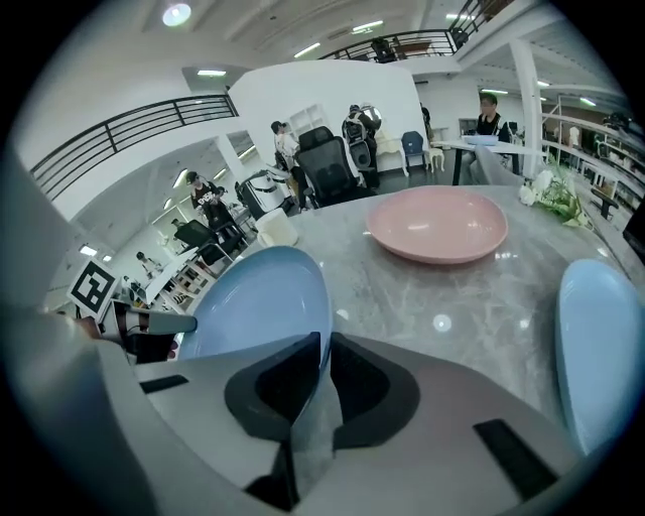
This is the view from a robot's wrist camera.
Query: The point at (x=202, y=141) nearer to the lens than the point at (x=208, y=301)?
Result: No
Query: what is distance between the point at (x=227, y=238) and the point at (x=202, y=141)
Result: ~244 cm
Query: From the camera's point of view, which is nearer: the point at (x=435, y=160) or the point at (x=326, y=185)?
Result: The point at (x=326, y=185)
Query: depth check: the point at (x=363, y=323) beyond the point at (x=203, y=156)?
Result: No
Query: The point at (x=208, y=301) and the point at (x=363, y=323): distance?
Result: ~22 cm
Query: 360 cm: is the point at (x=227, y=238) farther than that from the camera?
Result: No
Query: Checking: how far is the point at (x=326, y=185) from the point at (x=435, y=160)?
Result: ~248 cm
